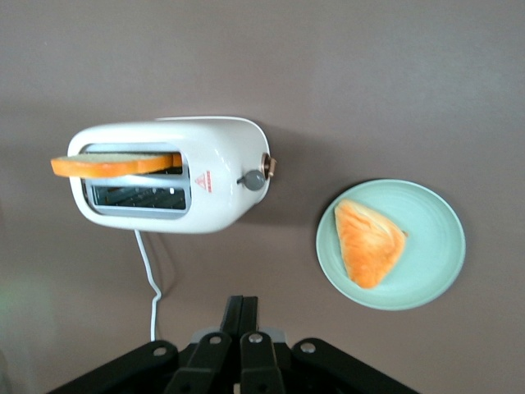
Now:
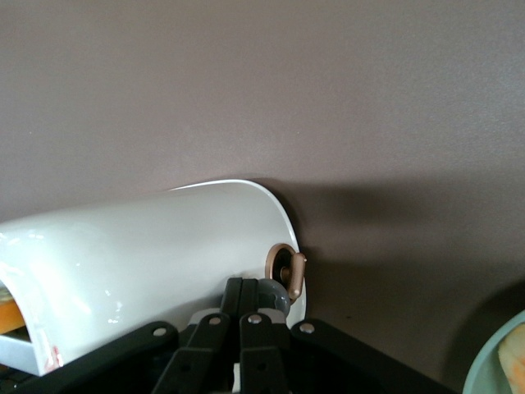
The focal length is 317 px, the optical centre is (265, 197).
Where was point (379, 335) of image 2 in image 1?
[290, 201]
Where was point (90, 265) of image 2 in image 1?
[213, 145]
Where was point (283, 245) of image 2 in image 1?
[266, 153]
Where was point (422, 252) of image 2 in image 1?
[316, 166]
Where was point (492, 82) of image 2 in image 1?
[355, 101]
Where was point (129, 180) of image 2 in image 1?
[150, 100]
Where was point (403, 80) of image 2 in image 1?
[324, 89]
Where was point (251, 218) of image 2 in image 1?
[252, 138]
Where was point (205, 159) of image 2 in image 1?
[213, 100]
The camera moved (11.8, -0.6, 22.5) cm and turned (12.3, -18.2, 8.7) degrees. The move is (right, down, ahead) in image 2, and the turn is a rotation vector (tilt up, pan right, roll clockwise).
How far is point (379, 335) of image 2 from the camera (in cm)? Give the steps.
Same point in image 1: (290, 201)
Lens distortion: small
Without the rotation = (290, 201) rotated by (-12.3, 18.2, -8.7) degrees = (406, 261)
Shift in y = 261 - 335 = -74 px
Pixels from centre = 261 - 197 = 64 px
Depth = (focal length × move down - pixels from centre × move ahead) / shift = (317 × (-0.6) - 64 × 22.5) / (-74) = (-190.2 - 1440) / (-74) = -1630.2 / (-74) = 22.0 cm
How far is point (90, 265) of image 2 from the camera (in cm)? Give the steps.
Same point in image 1: (213, 145)
Lens distortion: small
Without the rotation = (213, 145) rotated by (-12.3, 18.2, -8.7) degrees = (313, 215)
Shift in x = 313 - 90 = 223 px
Pixels from centre = 313 - 265 = 48 px
Depth = (focal length × move right - pixels from centre × move ahead) / shift = (317 × 11.8 - 48 × 22.5) / 223 = (3740.6 - 1080) / 223 = 2660.6 / 223 = 11.9 cm
